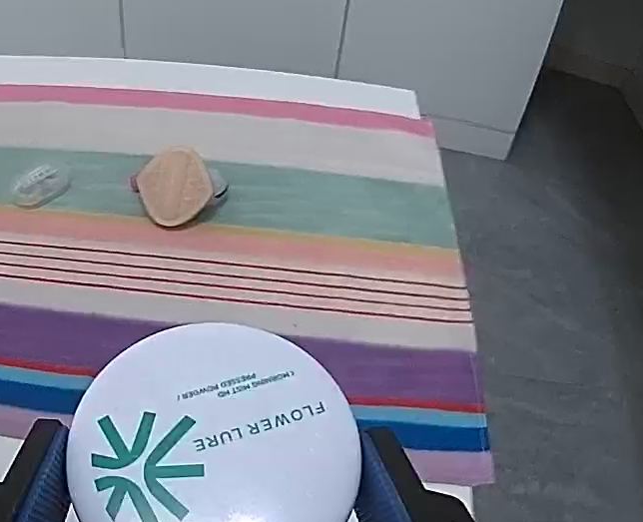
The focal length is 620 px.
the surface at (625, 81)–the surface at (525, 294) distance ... 112 centimetres
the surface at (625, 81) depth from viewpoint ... 182 centimetres
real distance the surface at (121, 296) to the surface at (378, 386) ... 21 centimetres
